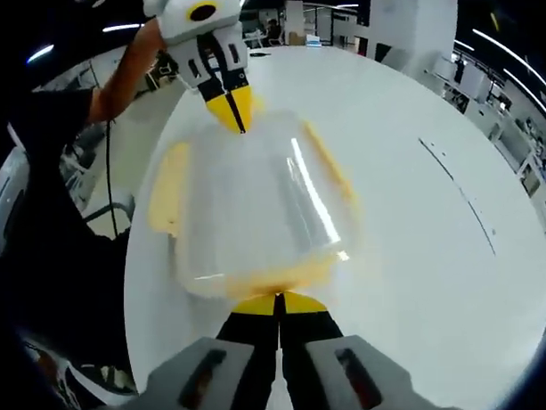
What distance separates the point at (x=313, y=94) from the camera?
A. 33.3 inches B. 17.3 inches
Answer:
B
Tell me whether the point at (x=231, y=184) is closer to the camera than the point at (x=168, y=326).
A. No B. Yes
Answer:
A
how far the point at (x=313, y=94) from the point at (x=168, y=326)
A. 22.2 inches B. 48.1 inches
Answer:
A
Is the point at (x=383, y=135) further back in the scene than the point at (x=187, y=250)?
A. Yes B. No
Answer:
A
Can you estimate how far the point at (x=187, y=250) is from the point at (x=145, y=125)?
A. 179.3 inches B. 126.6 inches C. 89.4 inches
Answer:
B
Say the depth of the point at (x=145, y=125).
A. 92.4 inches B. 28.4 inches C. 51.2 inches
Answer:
A
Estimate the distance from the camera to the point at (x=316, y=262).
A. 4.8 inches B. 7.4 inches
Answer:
B
